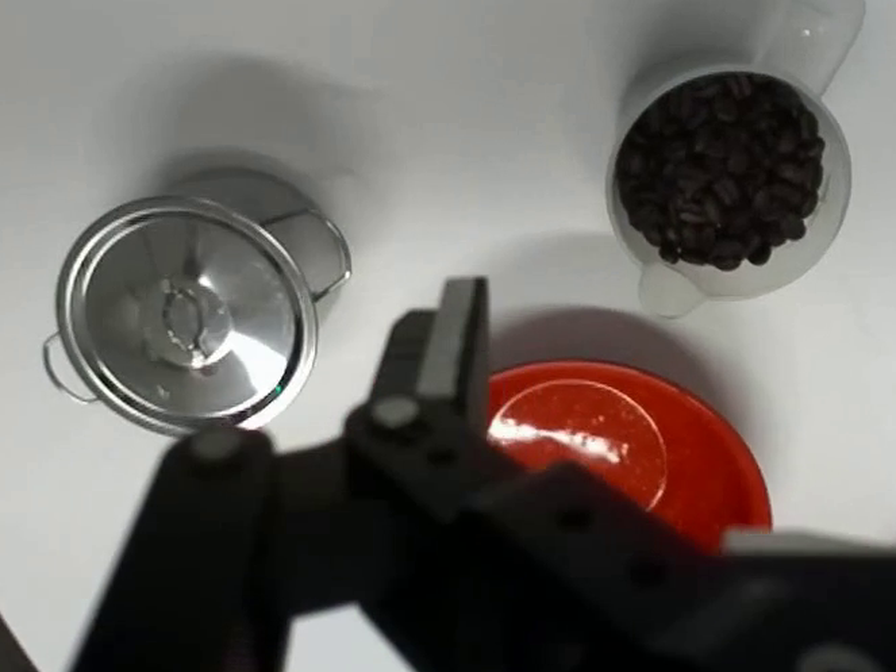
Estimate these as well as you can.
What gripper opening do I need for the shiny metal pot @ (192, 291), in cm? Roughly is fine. 9
